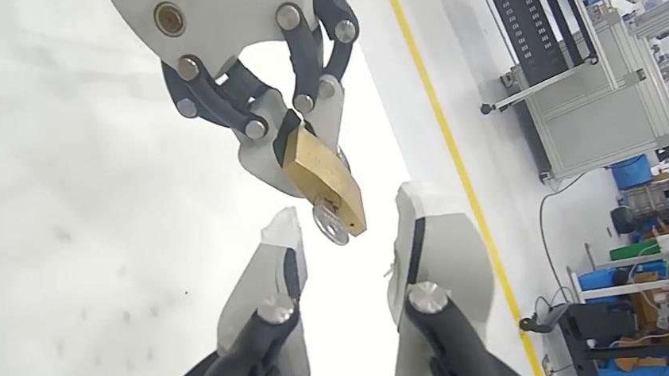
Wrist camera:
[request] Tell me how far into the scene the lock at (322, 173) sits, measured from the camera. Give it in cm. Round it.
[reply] Looks like 16 centimeters.
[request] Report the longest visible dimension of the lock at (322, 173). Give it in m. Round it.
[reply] I make the lock at (322, 173) about 0.05 meters.
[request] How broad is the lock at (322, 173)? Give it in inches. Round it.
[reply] Probably around 1 inch.
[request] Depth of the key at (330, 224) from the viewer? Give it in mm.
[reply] About 178 millimeters from the camera.
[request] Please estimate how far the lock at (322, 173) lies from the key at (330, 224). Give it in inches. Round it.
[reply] roughly 1 inch
